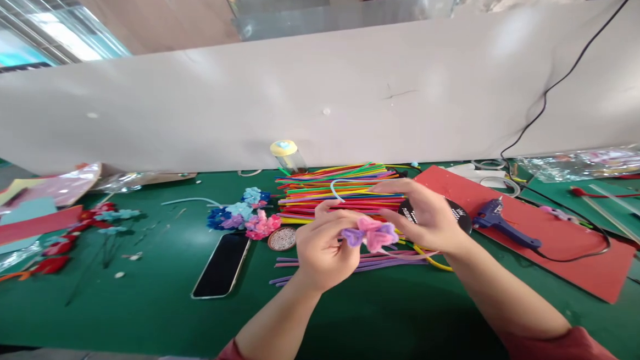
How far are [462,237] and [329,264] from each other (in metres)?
0.139

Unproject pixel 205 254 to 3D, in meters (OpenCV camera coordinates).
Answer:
(-0.258, 0.228, 0.450)

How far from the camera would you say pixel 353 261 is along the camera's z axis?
0.154 metres

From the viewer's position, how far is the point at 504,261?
0.278 m

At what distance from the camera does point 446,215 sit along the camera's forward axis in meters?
0.148

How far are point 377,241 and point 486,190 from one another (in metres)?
0.450

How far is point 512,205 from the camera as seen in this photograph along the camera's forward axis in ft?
1.087

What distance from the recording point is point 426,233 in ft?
0.493

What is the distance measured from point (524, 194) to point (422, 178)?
0.250 metres

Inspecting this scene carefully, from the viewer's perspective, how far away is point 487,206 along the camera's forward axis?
1.075ft

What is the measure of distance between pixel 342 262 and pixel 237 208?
375 mm

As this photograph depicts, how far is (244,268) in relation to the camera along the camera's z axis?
1.320 feet

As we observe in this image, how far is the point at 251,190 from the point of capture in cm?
49.7

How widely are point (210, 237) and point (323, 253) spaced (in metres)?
0.458

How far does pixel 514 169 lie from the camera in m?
0.410

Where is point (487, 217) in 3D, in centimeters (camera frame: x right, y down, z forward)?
(35.6, 10.7, 31.0)

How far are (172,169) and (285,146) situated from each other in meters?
0.576

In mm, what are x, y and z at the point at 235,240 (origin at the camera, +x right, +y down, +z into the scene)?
(-192, 189, 446)
